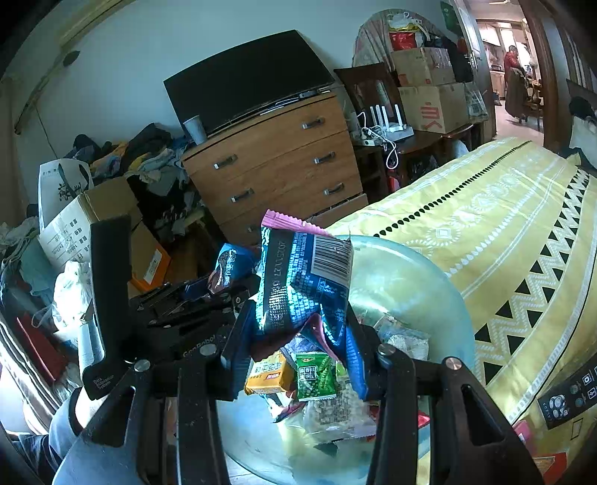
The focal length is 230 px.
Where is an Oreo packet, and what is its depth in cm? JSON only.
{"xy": [303, 271], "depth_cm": 10.3}
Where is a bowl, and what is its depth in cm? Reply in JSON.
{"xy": [394, 280], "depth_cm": 30.4}
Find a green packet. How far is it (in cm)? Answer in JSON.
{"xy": [316, 368], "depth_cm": 25.2}
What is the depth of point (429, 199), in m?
0.508
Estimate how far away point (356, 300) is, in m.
0.375
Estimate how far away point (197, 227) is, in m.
0.998
